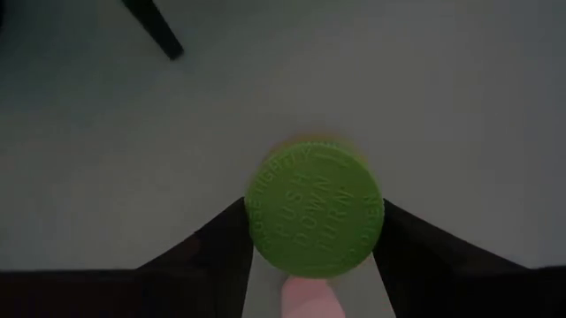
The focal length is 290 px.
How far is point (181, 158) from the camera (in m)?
0.176
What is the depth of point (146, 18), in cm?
17.7
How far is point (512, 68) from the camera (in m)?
0.194
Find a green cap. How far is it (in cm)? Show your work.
Position in the image: (313, 199)
Opposite edges: (303, 142), (327, 276)
Apparent span = sqrt((327 - 303)**2 + (276 - 142)**2) = 136 px
Physical span ~ 4.4 cm
Depth = focal length * physical span / apparent span = 290 * 4.4 / 136 = 9.4 cm
